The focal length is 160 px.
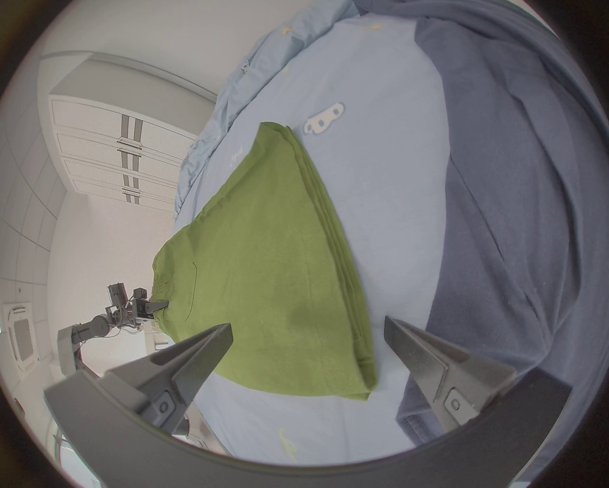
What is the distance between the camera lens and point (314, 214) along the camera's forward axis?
126 millimetres

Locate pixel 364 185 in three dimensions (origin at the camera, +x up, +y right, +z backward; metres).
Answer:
(0.042, 0.043, -0.108)

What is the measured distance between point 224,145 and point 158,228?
2485 mm

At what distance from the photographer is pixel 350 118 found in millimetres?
123

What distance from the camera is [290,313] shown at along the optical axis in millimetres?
107

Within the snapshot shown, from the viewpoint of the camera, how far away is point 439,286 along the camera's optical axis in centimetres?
6.6

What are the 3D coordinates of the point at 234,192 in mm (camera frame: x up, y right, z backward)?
(79, -106, -232)

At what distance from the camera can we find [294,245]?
0.127 metres

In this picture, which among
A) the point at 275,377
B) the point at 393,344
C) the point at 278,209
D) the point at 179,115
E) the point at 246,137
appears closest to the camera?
the point at 393,344

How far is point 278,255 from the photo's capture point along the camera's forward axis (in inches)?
5.24

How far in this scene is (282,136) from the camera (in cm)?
17.5

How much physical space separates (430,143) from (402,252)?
0.074 metres

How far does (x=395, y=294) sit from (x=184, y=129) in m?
1.486

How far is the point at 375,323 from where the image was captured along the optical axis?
87 mm

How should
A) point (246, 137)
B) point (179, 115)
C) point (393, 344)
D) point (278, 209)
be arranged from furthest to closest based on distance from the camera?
point (179, 115) → point (246, 137) → point (278, 209) → point (393, 344)

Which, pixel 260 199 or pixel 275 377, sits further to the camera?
pixel 260 199

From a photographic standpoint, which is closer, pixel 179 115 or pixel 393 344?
pixel 393 344

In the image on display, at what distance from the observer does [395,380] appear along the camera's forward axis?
2.77 inches

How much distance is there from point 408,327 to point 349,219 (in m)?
0.076

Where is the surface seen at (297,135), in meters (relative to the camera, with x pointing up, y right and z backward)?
(0.129, -0.008, -0.172)

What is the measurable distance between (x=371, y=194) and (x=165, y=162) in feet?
5.838

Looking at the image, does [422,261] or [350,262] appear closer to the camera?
[422,261]

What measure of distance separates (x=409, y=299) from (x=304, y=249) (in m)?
0.076
